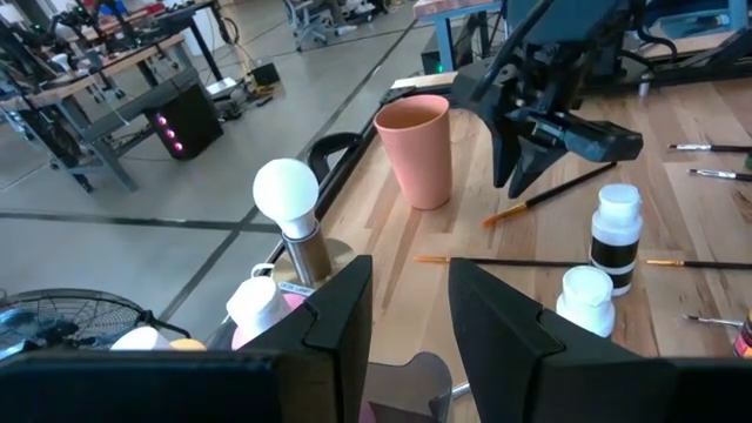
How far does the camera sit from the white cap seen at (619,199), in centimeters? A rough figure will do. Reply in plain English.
The depth of the white cap seen at (619,199) is 27 centimeters.
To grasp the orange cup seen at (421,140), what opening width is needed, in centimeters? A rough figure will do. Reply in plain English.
The orange cup seen at (421,140) measures 7 centimeters across.
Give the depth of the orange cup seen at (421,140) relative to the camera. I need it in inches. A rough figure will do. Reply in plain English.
The orange cup seen at (421,140) lies at roughly 16 inches from the camera.
